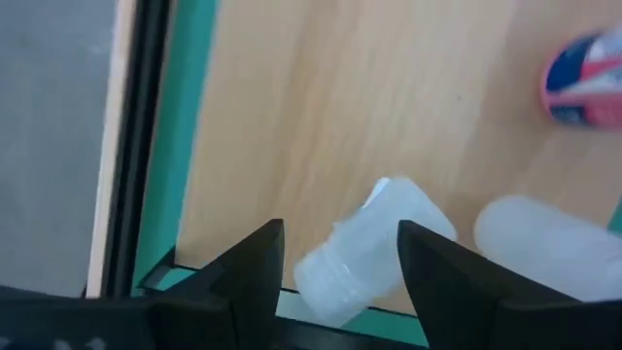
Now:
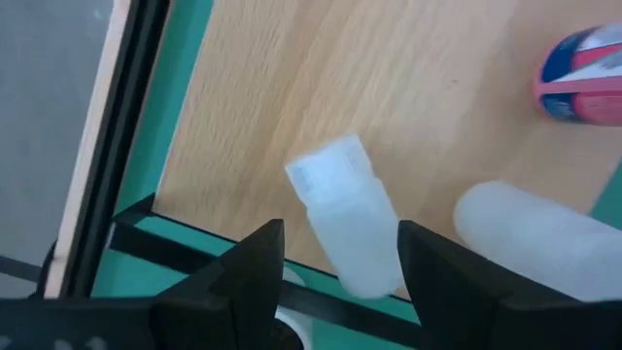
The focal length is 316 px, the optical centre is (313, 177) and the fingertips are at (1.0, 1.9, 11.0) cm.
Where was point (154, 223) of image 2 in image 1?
[177, 278]
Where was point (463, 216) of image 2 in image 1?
[483, 235]
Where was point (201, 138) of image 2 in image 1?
[214, 187]
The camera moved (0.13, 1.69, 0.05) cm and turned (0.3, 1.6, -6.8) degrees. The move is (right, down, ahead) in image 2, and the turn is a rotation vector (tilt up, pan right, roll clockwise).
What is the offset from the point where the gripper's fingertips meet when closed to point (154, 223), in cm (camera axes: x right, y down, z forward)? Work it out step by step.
Match in image 1: (177, 278)
Lens distortion: small
Without the rotation = (177, 278) rotated by (-0.3, -1.6, 6.8) degrees = (155, 264)
Shift in y = 264 − 223 = 41 px
Pixels from centre = 264 − 177 = 87 px
Depth = (focal length × move down − pixels from centre × move ahead) / shift = (316 × 1.69 − 87 × 0.05) / 41 = (534.04 − 4.35) / 41 = 529.69 / 41 = 12.9 cm
Right of the camera = (x − centre x) × depth / focal length = (154 − 313) × 12.9 / 316 = -6.5 cm
Down from the camera = (y − centre y) × depth / focal length = (223 − 177) × 12.9 / 316 = 1.9 cm
Offset = (right, down, depth) − fingertips = (-6.5, 1.9, 12.9) − (1.0, 1.9, 11.0) = (-7.5, 0.0, 1.9) cm
Between the fingers? no
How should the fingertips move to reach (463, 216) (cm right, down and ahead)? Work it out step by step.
Match in image 1: (483, 235)
Lens distortion: small
Without the rotation = (483, 235) rotated by (-0.3, -1.6, 6.8) degrees = (464, 255)
Shift in y = 255 − 216 = 39 px
Pixels from centre = 255 − 177 = 78 px
Depth = (focal length × move down − pixels from centre × move ahead) / shift = (316 × 1.69 − 78 × 0.05) / 39 = (534.04 − 3.9) / 39 = 530.14 / 39 = 13.6 cm
Right of the camera = (x − centre x) × depth / focal length = (463 − 313) × 13.6 / 316 = 6.5 cm
Down from the camera = (y − centre y) × depth / focal length = (216 − 177) × 13.6 / 316 = 1.7 cm
Offset = (right, down, depth) − fingertips = (6.5, 1.7, 13.6) − (1.0, 1.9, 11.0) = (5.5, -0.2, 2.6) cm
Between the fingers? no
